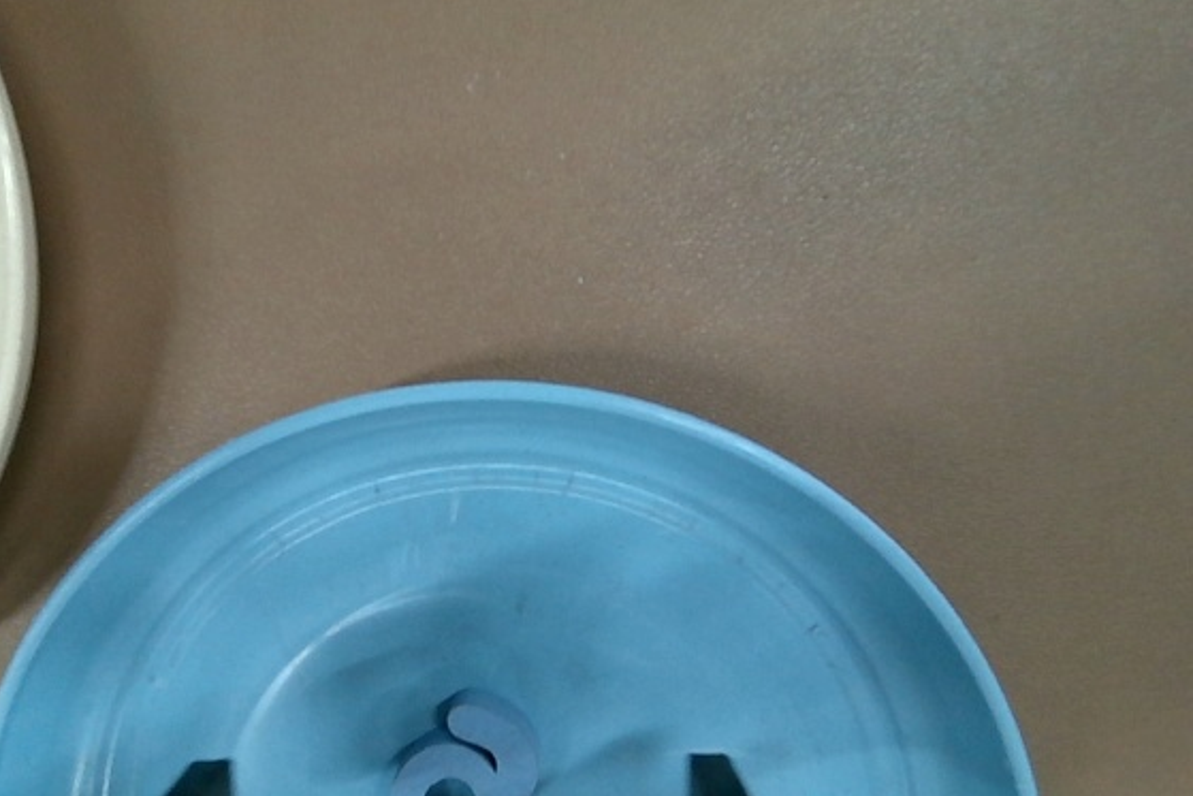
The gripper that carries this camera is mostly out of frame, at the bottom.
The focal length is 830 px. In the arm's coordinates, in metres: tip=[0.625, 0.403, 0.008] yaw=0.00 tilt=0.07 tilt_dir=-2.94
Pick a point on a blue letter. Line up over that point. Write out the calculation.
Blue letter: at (462, 775)
Where the gripper would land: (460, 775)
Offset right in the picture ~ 0.000 m
Offset up in the picture ~ 0.001 m
Picture right, in the arm's axes = (cos(yaw), sin(yaw)) = (cos(0.00), sin(0.00)) = (1.000, 0.000)
Picture up, in the arm's axes = (-sin(yaw), cos(yaw)) = (0.000, 1.000)
Move = offset right * picture right + offset up * picture up = 0.000 * (1.000, 0.000) + 0.001 * (0.000, 1.000) = (0.000, 0.001) m
Goal = tip + move = (0.625, 0.403) + (0.000, 0.001) = (0.625, 0.404) m
Length of the move = sqrt(0.000**2 + 0.001**2) = 0.001 m
Lined up to begin with (within 0.02 m)? 0.001 < 0.02, so yes
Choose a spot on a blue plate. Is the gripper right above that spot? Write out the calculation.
Blue plate: at (852, 602)
Where the gripper would land: (460, 775)
Offset right in the picture ~ 0.073 m
Offset up in the picture ~ 0.038 m
Picture right, in the arm's axes = (cos(yaw), sin(yaw)) = (cos(0.00), sin(0.00)) = (1.000, 0.000)
Picture up, in the arm's axes = (-sin(yaw), cos(yaw)) = (0.000, 1.000)
Move = offset right * picture right + offset up * picture up = 0.073 * (1.000, 0.000) + 0.038 * (0.000, 1.000) = (0.073, 0.038) m
Goal = tip + move = (0.625, 0.403) + (0.073, 0.038) = (0.698, 0.441) m
Length of the move = sqrt(0.073**2 + 0.038**2) = 0.082 m
Lined up (within 0.02 m)? 0.082 >= 0.02, so no
